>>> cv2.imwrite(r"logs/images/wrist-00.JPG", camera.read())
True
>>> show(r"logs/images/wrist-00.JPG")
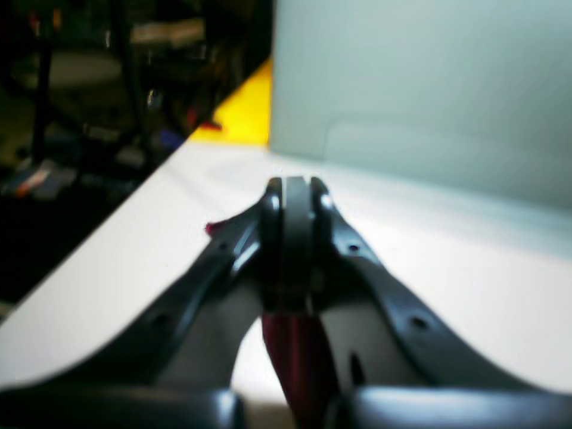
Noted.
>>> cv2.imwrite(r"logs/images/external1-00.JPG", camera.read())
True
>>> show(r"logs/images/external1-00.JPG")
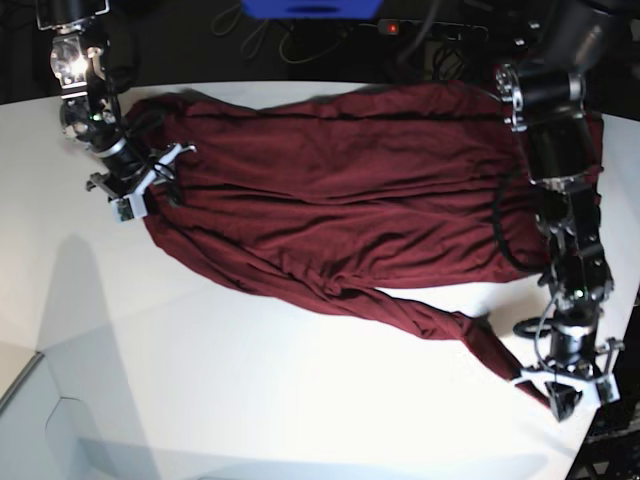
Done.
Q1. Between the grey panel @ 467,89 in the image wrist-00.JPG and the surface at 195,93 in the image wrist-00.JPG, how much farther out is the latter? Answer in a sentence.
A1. The additional distance from the camera to the surface at 195,93 in the image wrist-00.JPG, beyond the grey panel @ 467,89 in the image wrist-00.JPG, is 290mm.

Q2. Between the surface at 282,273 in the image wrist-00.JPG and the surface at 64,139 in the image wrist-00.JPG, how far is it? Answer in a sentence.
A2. The direct distance between the surface at 64,139 in the image wrist-00.JPG and the surface at 282,273 in the image wrist-00.JPG works out to 1532mm.

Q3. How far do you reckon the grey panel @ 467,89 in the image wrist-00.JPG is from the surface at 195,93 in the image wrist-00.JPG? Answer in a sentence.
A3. A string stretched from the grey panel @ 467,89 in the image wrist-00.JPG to the surface at 195,93 in the image wrist-00.JPG would measure 545mm.

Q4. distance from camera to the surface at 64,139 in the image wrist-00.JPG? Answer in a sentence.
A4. The distance between the camera and the surface at 64,139 in the image wrist-00.JPG comes out to 1309mm.

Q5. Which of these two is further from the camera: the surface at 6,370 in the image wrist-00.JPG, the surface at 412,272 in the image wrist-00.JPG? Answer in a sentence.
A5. As for the surface at 6,370 in the image wrist-00.JPG and the surface at 412,272 in the image wrist-00.JPG, the farther away is the surface at 412,272 in the image wrist-00.JPG.

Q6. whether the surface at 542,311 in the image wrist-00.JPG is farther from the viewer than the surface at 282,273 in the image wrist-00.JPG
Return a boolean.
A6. True

